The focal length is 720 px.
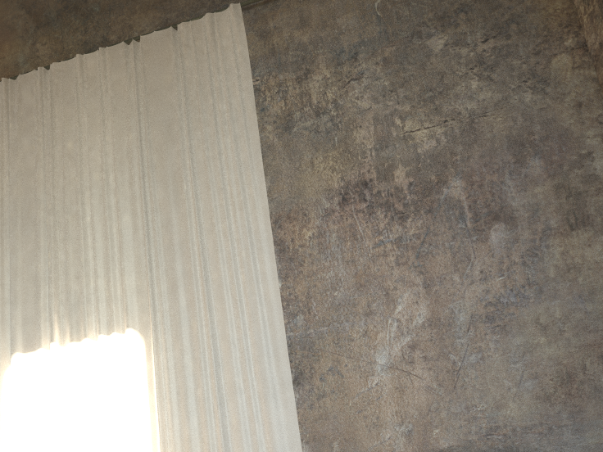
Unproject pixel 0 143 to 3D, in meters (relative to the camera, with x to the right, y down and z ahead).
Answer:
(-4.24, -1.15, 10.29)

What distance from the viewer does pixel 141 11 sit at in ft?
35.5

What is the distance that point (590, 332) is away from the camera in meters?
7.43

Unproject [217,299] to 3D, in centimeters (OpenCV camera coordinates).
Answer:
(-100, 87, 851)

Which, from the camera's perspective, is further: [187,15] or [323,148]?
[187,15]

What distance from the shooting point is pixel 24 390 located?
28.4ft

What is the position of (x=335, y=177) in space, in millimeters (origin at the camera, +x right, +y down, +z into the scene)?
(409, -575, 8917)

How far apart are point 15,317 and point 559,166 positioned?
681 cm

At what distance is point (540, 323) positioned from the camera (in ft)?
24.9

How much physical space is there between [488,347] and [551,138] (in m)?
2.52

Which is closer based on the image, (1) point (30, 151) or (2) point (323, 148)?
(2) point (323, 148)

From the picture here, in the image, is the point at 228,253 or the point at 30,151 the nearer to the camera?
the point at 228,253

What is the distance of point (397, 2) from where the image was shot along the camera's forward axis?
9.69m

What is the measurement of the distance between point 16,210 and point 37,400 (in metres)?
2.68

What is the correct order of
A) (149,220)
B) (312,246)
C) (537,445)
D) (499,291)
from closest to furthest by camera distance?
(537,445) → (499,291) → (312,246) → (149,220)

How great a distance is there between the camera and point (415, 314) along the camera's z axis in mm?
7966

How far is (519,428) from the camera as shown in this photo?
7204 millimetres

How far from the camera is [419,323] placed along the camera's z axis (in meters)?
7.92

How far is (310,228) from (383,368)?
1.94 meters

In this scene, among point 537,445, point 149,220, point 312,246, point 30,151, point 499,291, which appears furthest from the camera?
point 30,151

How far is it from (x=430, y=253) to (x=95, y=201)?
438 centimetres

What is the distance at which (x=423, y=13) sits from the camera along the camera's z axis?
31.3ft

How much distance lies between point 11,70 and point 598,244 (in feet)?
28.0
